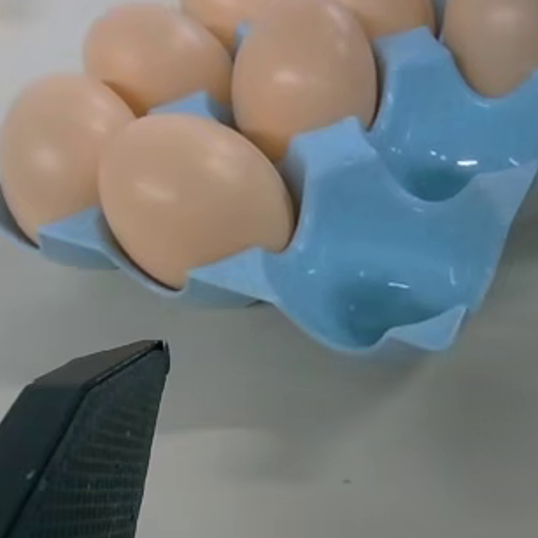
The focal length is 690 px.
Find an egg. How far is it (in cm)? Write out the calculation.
Position in the image: (191, 195)
Opposite edges: (107, 222), (270, 163)
Span in the image = √((270 - 107)² + (222 - 163)²) = 173 px
Actual span ≈ 3.8 cm
Depth = focal length × actual span / span in the image = 690 × 3.8 / 173 = 15.2 cm
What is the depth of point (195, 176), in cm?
14.8
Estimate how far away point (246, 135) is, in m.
0.182
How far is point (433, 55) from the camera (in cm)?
18.7
